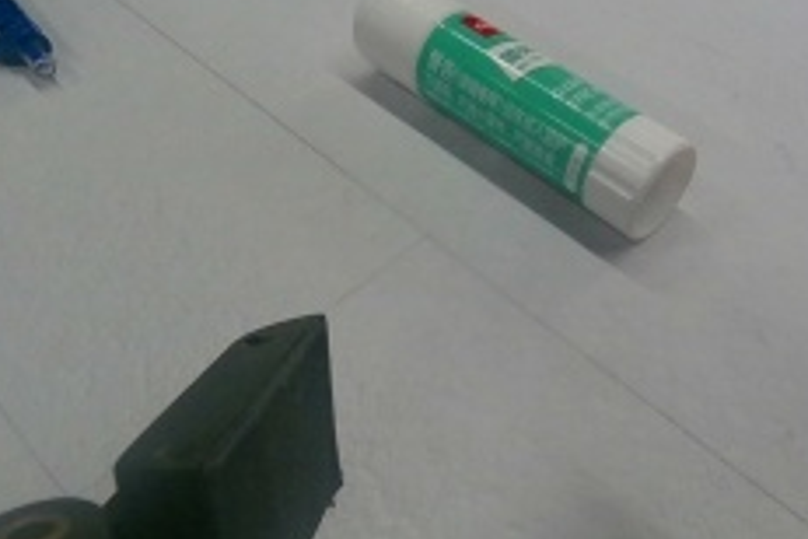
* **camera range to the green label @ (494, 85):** 18.2 cm
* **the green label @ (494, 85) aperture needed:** 2.3 cm
